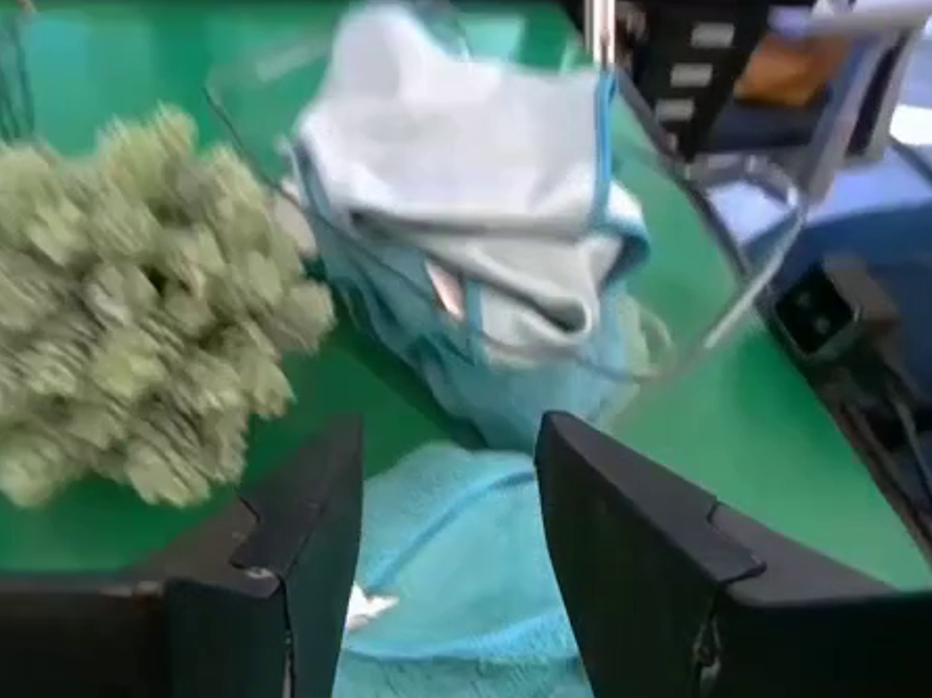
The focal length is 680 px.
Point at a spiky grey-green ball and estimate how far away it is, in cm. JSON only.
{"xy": [122, 299], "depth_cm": 20.1}
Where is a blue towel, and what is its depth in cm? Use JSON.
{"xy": [471, 638], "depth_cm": 23.0}
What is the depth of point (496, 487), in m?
0.253
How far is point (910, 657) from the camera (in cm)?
3.9
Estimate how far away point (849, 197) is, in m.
1.899
